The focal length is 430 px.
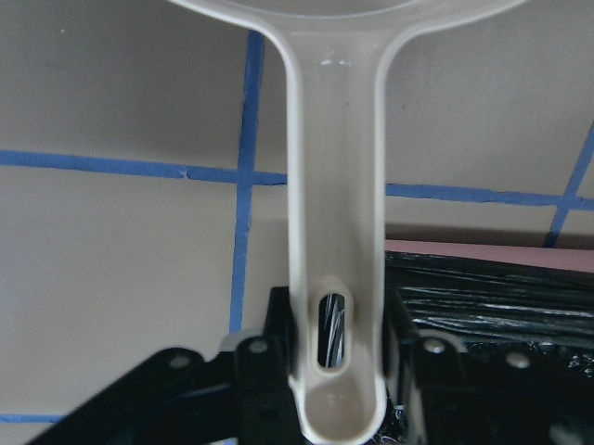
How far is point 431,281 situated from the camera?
27.7 centimetres

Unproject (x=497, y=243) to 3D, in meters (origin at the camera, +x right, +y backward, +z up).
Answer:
(0.146, -0.327, -0.017)

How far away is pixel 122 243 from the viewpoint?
0.298 meters

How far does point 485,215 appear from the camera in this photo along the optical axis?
12.46 inches

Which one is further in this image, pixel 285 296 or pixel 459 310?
pixel 459 310

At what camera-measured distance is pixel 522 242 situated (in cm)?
32.9

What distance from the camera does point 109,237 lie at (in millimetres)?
295

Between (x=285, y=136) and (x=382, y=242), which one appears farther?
(x=285, y=136)

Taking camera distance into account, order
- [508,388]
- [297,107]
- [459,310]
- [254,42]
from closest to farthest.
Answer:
[508,388], [297,107], [254,42], [459,310]

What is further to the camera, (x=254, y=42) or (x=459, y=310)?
(x=459, y=310)

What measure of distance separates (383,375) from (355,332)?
18mm

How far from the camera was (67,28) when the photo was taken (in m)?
0.242

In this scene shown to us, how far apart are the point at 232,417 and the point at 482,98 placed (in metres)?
0.254

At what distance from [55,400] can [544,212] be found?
40.8cm

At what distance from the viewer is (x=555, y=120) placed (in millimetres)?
292

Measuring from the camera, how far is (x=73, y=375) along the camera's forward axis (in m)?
0.340

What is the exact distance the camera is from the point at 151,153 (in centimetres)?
27.5

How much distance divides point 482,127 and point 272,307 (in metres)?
0.216

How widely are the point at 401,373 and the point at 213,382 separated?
0.052m

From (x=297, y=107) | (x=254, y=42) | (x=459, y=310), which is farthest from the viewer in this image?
(x=459, y=310)

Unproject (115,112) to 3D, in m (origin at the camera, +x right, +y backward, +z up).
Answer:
(-0.114, -0.263, 0.065)

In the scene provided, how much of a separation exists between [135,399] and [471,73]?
0.265 metres

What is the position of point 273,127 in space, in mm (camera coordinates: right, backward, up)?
(-20, -276, 59)
